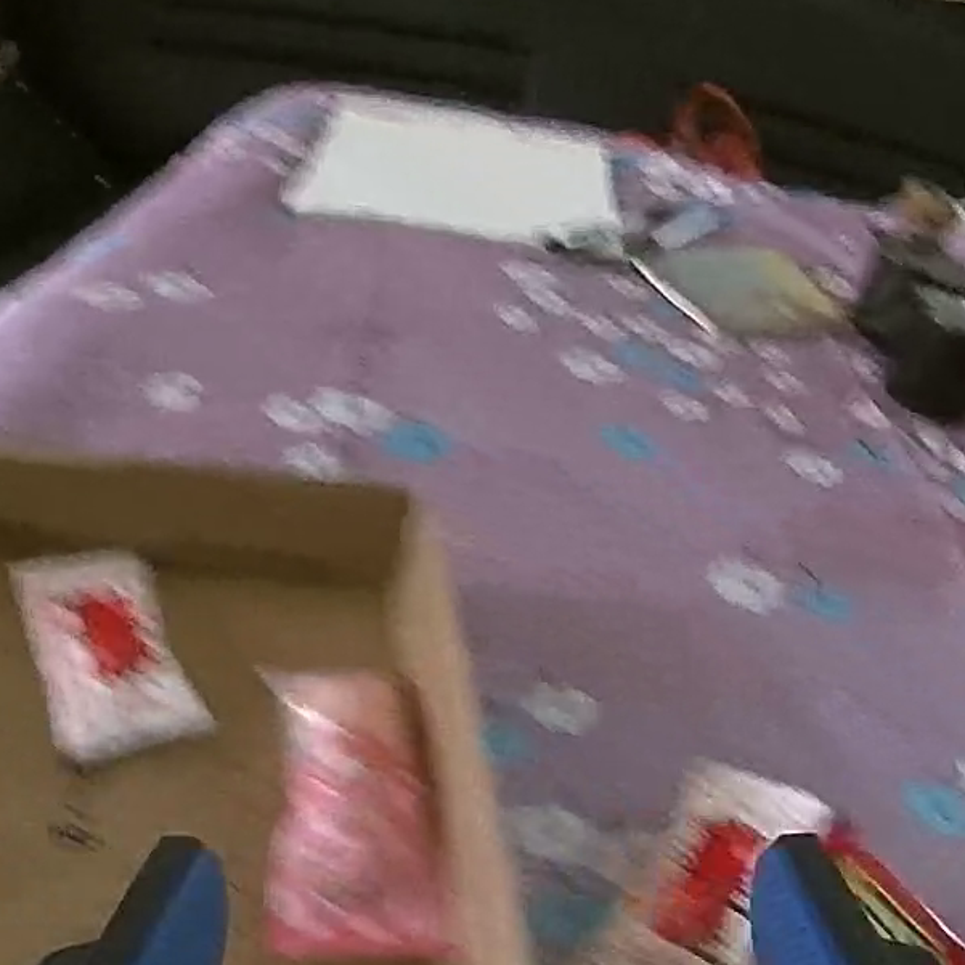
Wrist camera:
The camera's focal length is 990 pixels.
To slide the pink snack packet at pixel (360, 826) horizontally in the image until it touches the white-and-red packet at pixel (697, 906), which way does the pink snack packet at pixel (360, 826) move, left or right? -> right
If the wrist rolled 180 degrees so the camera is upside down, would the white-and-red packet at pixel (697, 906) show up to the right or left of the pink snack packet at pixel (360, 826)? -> left
